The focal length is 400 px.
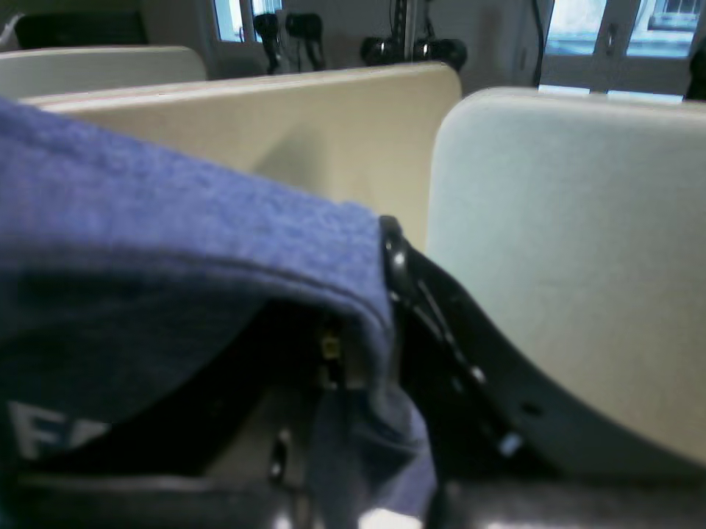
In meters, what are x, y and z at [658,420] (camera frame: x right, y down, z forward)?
(0.292, 0.150, 0.355)

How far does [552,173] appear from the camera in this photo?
332 mm

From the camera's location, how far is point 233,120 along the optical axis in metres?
0.340

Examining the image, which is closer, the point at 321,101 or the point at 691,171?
the point at 691,171

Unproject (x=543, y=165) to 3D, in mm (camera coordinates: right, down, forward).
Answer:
(166, -86, 334)

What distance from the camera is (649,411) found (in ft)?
1.175

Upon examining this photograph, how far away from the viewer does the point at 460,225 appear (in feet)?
1.340

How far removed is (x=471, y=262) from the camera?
418 millimetres

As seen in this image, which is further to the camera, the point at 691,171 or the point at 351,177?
the point at 351,177

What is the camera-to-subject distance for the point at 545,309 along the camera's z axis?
0.386m

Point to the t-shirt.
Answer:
(144,221)

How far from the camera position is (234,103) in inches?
13.16

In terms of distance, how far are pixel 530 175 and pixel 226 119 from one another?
0.261m

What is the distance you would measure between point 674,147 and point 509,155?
12.3 centimetres

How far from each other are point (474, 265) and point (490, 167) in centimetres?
10.6

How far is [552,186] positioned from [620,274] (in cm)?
9.6

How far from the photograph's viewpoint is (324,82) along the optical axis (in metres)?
0.393

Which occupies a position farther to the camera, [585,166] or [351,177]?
[351,177]
